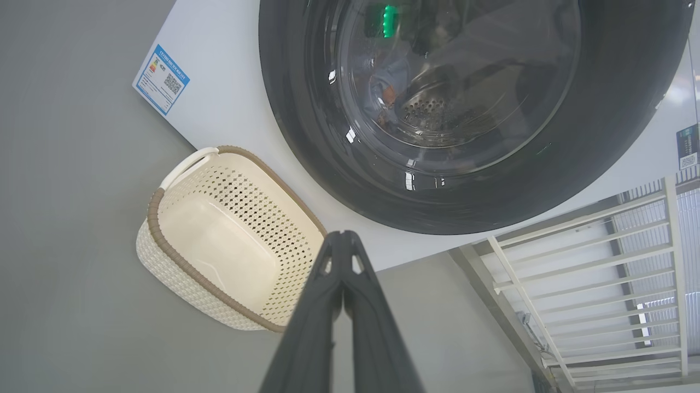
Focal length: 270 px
In terms of distance to the camera, which is greater: the small blue label at (164, 81) or the basket? Reply in plain English.
Answer: The basket is the more distant one.
To grasp the small blue label at (164, 81), what opening width is needed? Reply in plain English.
Answer: Around 2.7 inches, I'd say.
What depth would a depth sensor at the camera report for the washing machine at (562, 86)? Reply in plain English.
Answer: Close to 11.9 inches.
